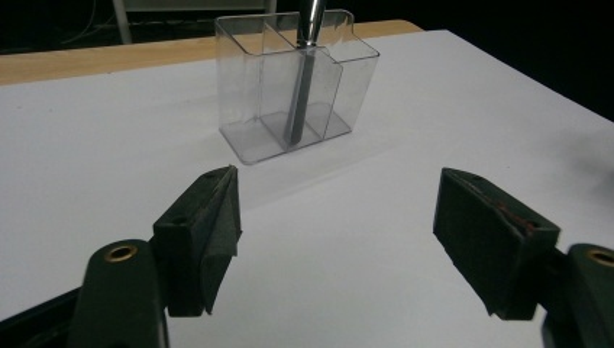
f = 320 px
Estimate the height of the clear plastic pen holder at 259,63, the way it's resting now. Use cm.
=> 10 cm
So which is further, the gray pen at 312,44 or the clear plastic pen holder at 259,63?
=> The gray pen
